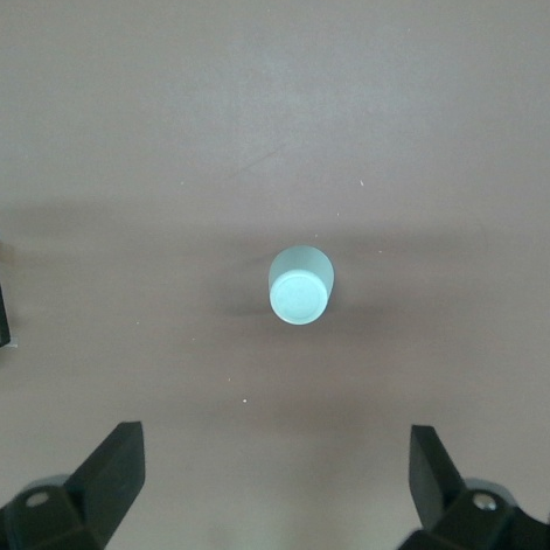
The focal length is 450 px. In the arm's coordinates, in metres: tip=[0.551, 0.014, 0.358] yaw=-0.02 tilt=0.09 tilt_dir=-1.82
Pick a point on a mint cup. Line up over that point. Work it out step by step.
Mint cup: at (303, 285)
Going straight down, the gripper lands at: (302, 275)
Gap right in the image: about 0.000 m
Gap up in the image: about -0.010 m
Image right, in the arm's axes = (cos(yaw), sin(yaw)) = (cos(-0.02), sin(-0.02)) = (1.000, -0.020)
Image up, in the arm's axes = (-sin(yaw), cos(yaw)) = (0.020, 1.000)
Move = gap right * image right + gap up * image up = 0.000 * (1.000, -0.020) + (-0.010) * (0.020, 1.000) = (0.000, -0.010) m
Goal = tip + move = (0.551, 0.014) + (0.000, -0.010) = (0.551, 0.004) m
Distance to move = sqrt(0.000^2 + (-0.010)^2) = 0.010 m
Already lined up (within 0.02 m)? 0.010 < 0.02, so yes
